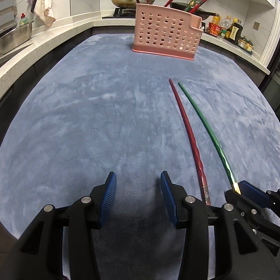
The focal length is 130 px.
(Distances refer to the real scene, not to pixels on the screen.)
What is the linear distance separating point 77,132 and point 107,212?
11.3 cm

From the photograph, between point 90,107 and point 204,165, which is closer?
point 204,165

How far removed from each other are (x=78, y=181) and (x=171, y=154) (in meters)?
0.110

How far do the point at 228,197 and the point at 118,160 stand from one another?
0.460 ft

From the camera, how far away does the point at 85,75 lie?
22.6cm

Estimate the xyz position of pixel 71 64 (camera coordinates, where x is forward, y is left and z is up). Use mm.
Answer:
(254, 167, 185)

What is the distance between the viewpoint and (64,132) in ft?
0.510

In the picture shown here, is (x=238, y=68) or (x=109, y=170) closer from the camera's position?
(x=109, y=170)

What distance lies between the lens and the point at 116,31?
549 mm

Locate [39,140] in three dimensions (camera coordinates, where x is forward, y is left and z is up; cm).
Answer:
(14.5, 13.9, -0.1)

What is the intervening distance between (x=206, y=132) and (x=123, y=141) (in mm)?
120

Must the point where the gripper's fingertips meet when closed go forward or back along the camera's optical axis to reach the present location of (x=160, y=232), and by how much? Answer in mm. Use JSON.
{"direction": "back", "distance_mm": 23}

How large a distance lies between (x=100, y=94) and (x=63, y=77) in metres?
0.116

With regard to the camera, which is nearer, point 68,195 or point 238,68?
point 68,195

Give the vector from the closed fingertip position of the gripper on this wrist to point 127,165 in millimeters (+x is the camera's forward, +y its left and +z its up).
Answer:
(11, 11, 7)

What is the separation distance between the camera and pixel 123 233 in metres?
0.104

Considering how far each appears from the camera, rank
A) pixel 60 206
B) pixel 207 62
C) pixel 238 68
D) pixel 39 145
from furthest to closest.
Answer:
pixel 238 68 > pixel 207 62 > pixel 39 145 > pixel 60 206

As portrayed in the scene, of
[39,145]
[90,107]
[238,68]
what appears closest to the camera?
[39,145]

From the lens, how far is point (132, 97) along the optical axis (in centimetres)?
19.8

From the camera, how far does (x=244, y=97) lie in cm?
25.6

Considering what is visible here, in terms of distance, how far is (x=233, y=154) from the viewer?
0.162m

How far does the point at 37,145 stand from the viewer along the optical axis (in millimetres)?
141

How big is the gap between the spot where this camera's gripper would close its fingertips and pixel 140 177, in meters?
0.008

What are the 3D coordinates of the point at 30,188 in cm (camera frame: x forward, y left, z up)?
(11.2, 13.2, -5.9)

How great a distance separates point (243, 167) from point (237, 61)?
89.9cm

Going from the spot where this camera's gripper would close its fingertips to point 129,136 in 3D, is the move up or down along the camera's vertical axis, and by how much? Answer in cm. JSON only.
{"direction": "up", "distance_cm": 3.9}

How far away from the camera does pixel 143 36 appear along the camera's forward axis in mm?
264
